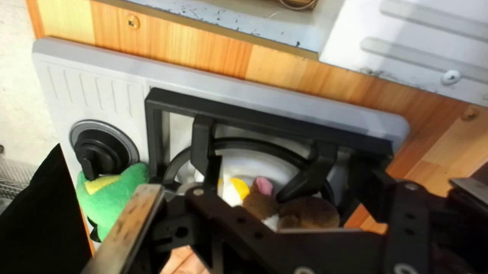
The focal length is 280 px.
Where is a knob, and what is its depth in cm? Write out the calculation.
Pixel: (103, 146)
Edge pixels: (76, 158), (124, 146)
Size in pixels = √((124 − 76)² + (158 − 146)²) = 49 px
True size ≈ 3.2 cm
Distance from the camera = focal length × true size / size in pixels = 280 × 3.2 / 49 = 18.3 cm
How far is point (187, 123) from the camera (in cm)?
17.1
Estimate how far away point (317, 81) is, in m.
0.156
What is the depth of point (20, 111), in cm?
103.0
